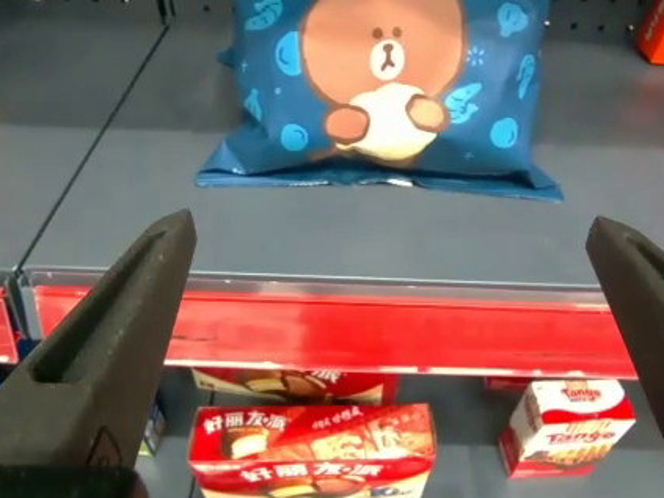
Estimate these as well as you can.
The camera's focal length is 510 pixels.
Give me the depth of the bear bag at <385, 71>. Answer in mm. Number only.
263
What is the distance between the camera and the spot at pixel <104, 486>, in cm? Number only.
6
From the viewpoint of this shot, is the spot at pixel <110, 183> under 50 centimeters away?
Yep
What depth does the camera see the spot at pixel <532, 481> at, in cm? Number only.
58
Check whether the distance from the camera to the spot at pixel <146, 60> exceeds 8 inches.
Yep
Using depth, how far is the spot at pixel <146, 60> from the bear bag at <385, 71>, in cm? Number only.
23
